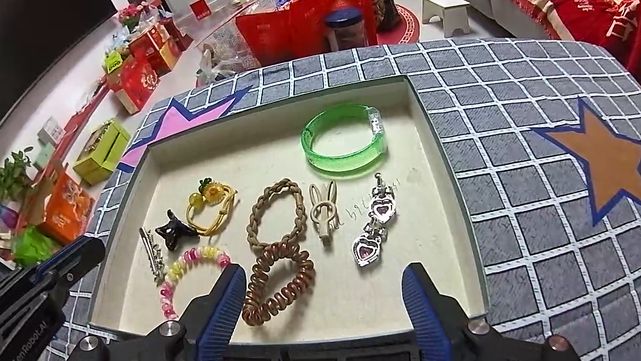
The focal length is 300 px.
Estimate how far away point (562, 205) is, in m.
0.171
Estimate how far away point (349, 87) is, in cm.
25.9
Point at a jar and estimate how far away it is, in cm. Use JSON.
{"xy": [345, 23], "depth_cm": 58.6}
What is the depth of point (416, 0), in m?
1.784
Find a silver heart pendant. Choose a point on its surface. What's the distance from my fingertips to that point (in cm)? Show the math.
Where the fingertips would meet: pixel (325, 276), depth ≈ 12.9 cm
Silver heart pendant: pixel (367, 248), depth ≈ 19.1 cm
Forward = object depth - fingertip depth = 19.1 - 12.9 = 6.2 cm
Right of the fingertips ≈ 2.8 cm
Down from the fingertips ≈ -0.1 cm
Straight-line distance = √(forward² + right² + down²) = √(6.2² + 2.8² + (-0.1)²) = 6.8 cm
